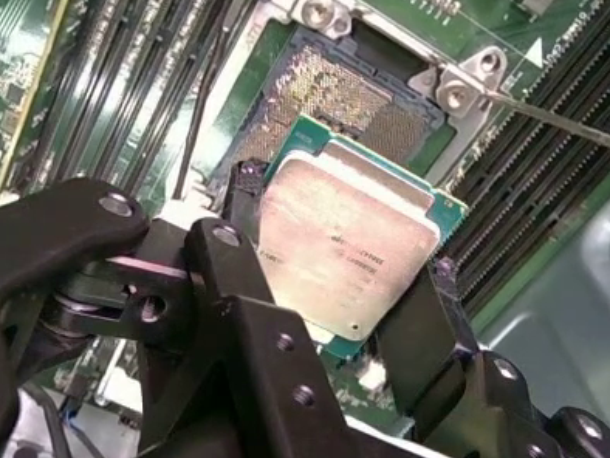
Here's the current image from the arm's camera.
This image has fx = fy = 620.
[request] camera to pixel (270, 34) distance pls
Reply in plain English.
[reply] From the look of it, pixel (270, 34) is 175 mm from the camera.
[request] Okay, pixel (514, 427) versus pixel (375, 99): which one's closer to the camera? Reply in plain English.
[reply] The nearer to the camera, of pixel (514, 427) and pixel (375, 99), is pixel (514, 427).
[request] How far off is pixel (181, 245) from whoever took this picture? Reply in plain English.
[reply] From the lens, pixel (181, 245) is about 116 mm away.
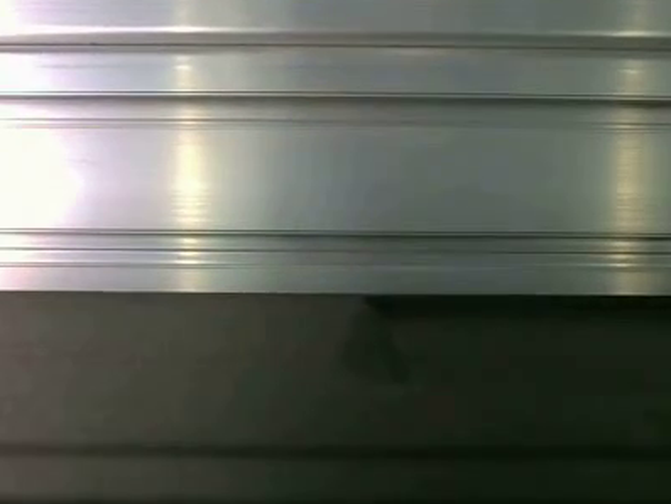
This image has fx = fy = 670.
[request] camera to pixel (648, 2) distance pls
Reply in plain English.
[reply] From the look of it, pixel (648, 2) is 193 mm from the camera.
[request] How far off is pixel (572, 268) from whoever took this picture? Reply in plain English.
[reply] From the lens, pixel (572, 268) is about 228 mm away.
